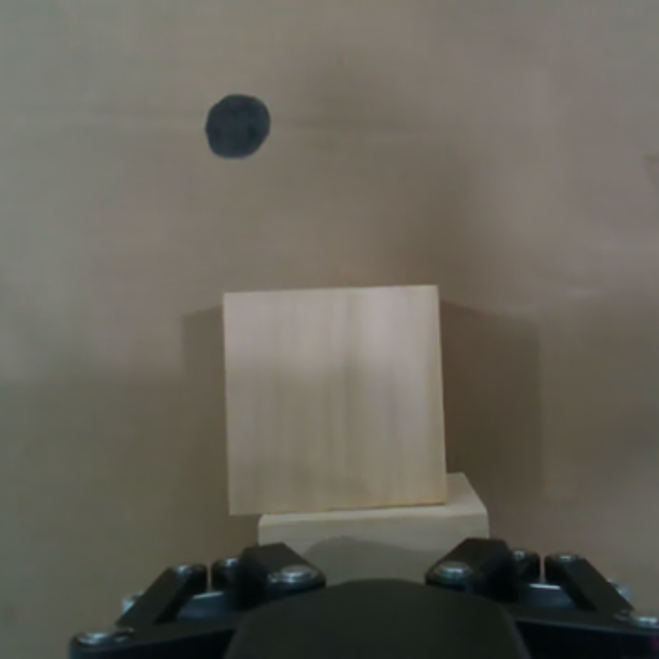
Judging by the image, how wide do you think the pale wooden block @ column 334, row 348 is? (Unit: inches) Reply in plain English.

To grasp the pale wooden block @ column 334, row 348, the gripper must open about 2.0 in.

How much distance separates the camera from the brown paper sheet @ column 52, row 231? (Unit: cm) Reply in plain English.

The camera is separated from the brown paper sheet @ column 52, row 231 by 28.2 cm.

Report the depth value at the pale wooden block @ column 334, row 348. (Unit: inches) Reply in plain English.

From the viewpoint of this photo, the pale wooden block @ column 334, row 348 is 7.6 in away.

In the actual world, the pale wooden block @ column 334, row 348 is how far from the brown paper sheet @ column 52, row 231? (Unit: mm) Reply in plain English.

The estimated distance from the brown paper sheet @ column 52, row 231 to the pale wooden block @ column 334, row 348 is 141 mm.

